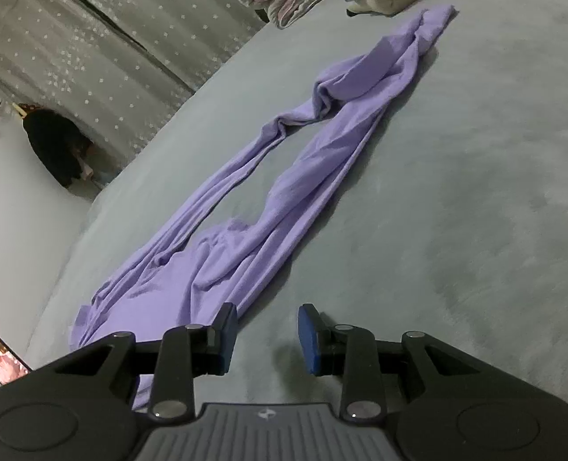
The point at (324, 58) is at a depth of seventeen inches.
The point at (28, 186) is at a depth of eighty-six inches.
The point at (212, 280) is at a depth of ten inches.
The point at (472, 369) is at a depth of three inches.
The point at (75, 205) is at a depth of one hundred two inches.
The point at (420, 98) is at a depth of eight inches.
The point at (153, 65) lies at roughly ninety-one inches from the camera.
